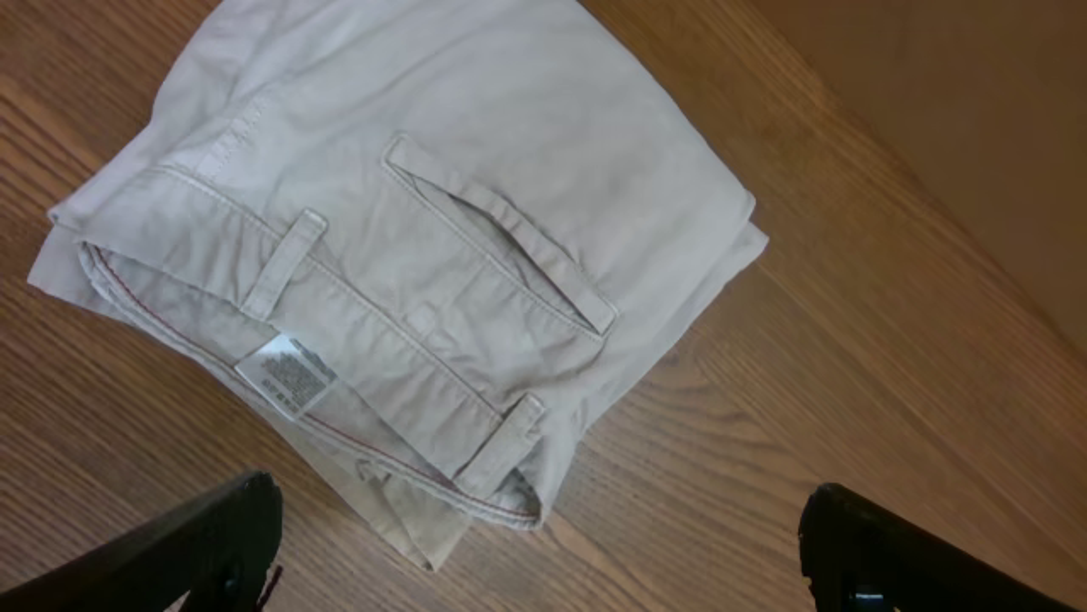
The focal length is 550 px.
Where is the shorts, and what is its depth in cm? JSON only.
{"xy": [427, 240], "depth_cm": 27.2}
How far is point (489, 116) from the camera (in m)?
0.280
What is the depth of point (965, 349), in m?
0.435
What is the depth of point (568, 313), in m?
0.278
